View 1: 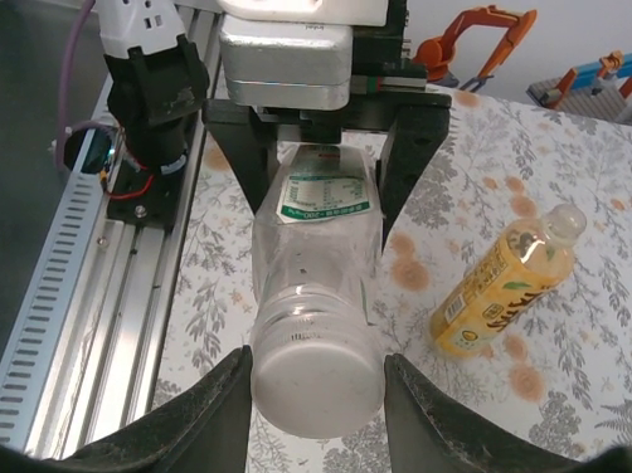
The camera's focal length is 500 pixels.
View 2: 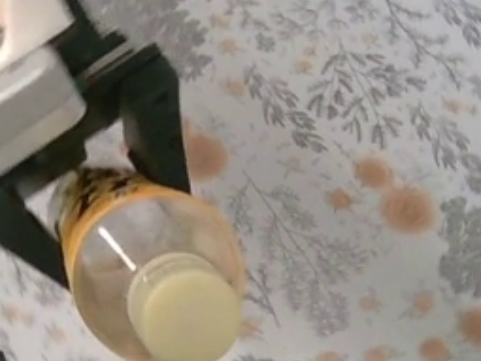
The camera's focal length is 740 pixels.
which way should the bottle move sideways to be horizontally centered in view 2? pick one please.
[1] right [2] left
1
